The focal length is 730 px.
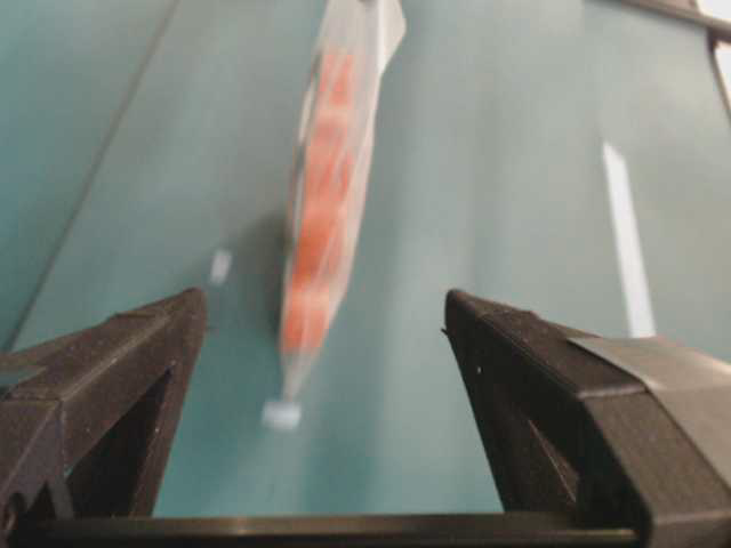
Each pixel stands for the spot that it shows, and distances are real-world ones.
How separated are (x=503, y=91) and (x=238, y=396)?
0.330m

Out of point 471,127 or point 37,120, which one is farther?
point 471,127

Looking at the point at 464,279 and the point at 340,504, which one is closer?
the point at 340,504

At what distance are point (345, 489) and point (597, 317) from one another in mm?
194

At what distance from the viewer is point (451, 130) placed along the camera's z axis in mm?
511

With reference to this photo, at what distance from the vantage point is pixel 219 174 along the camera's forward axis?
43.4 centimetres

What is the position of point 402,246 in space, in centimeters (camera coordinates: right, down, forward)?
(3.0, -1.4, 43.4)

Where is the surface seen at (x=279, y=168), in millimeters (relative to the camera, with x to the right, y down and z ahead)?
(-45, -62, 449)

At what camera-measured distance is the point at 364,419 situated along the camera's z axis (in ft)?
1.175

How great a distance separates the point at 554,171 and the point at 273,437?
0.286m

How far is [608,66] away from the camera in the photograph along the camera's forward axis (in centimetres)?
61.1

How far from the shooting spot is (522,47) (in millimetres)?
597

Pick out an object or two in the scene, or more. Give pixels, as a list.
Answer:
- bag (324, 194)

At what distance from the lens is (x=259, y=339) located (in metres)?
0.372

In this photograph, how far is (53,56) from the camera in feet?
1.520

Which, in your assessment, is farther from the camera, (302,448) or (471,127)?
(471,127)

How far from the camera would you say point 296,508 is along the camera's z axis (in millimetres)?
323

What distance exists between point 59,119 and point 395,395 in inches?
10.09
